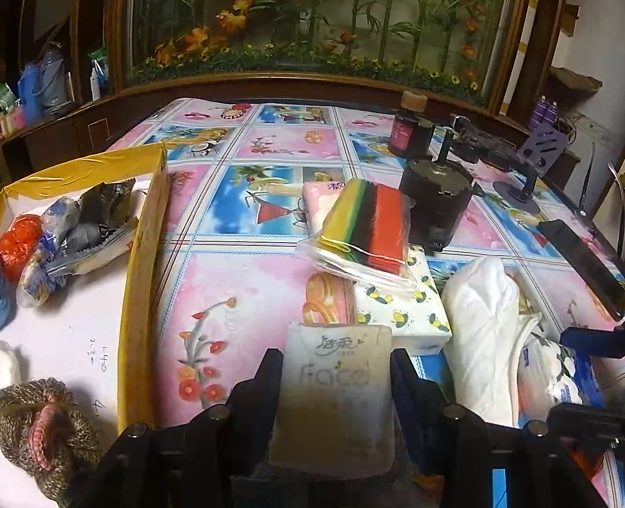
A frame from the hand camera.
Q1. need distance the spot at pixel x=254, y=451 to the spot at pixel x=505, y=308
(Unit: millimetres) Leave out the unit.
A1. 135

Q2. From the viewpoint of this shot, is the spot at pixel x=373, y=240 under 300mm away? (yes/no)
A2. yes

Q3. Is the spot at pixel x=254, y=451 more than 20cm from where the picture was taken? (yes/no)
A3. no

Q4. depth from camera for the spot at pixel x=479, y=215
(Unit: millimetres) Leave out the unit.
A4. 282

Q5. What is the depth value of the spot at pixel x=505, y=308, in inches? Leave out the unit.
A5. 4.9

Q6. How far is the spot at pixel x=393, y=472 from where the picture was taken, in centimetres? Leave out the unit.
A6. 10.2

